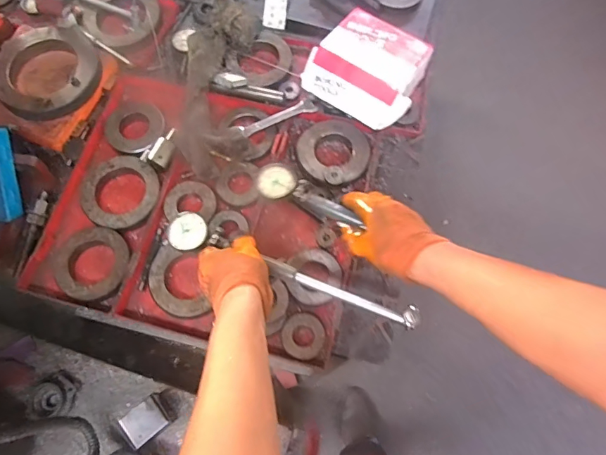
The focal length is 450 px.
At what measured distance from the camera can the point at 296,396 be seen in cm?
135.5

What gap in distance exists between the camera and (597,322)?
361mm

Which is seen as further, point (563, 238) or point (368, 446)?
point (563, 238)

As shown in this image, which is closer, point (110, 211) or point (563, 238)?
point (110, 211)

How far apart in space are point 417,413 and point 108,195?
1.12m

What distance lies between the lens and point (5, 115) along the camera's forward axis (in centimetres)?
73.2

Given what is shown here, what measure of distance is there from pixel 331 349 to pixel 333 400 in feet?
2.69

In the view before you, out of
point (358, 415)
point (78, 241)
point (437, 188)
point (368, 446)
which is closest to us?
point (78, 241)

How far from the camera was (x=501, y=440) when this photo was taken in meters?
1.34

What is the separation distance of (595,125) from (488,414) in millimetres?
1298

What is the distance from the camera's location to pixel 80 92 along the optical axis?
69.4 centimetres

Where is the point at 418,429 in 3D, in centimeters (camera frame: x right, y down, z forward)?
(34.3, 60.5, 135.5)

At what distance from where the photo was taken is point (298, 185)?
0.62m

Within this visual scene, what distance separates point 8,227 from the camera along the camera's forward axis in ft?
2.13

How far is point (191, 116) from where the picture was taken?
0.70 m

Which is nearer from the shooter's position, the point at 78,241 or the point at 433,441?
the point at 78,241

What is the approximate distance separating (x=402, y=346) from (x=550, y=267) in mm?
672

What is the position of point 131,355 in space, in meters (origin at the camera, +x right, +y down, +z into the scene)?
(-0.551, 0.409, 1.402)

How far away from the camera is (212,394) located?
1.267 feet

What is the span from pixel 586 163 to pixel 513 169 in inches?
13.22

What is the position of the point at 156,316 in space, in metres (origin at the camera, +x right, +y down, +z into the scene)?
(-0.212, 0.128, 0.633)

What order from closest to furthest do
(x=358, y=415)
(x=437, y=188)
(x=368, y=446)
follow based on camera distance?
(x=368, y=446)
(x=358, y=415)
(x=437, y=188)

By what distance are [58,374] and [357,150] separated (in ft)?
3.12
